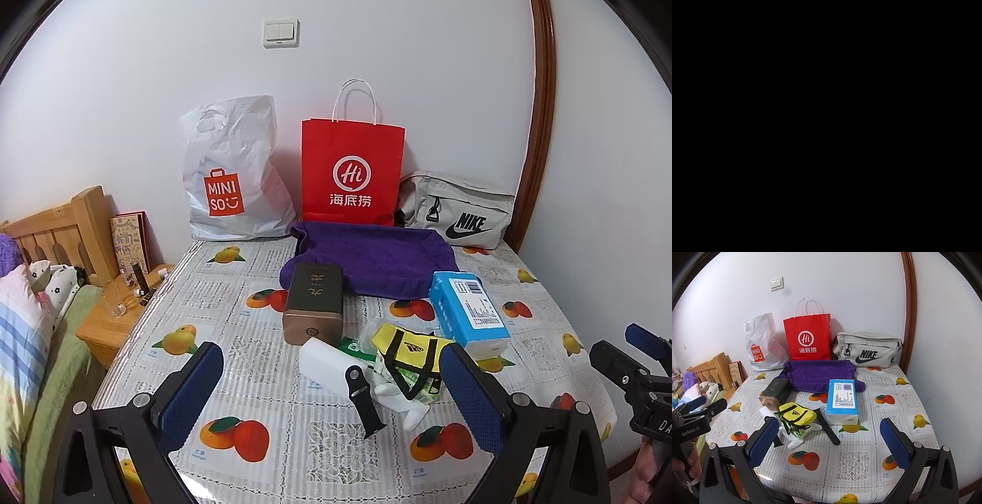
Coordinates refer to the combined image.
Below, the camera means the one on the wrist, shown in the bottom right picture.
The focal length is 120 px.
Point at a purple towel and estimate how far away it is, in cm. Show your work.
Pixel: (819, 375)
Opposite edges: (776, 377), (855, 376)
Span in pixels = sqrt((855 - 776)^2 + (377 - 376)^2) = 79 px
Actual span: about 35.7 cm
Depth = focal length * actual span / span in pixels = 120 * 35.7 / 79 = 54.2 cm
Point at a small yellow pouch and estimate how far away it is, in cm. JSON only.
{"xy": [798, 414], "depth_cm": 31.7}
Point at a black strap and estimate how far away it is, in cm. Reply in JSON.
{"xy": [829, 430], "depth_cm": 32.7}
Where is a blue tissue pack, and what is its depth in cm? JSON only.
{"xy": [842, 398], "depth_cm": 35.5}
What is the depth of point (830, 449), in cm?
28.2
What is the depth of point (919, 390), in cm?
57.2
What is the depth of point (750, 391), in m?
0.497
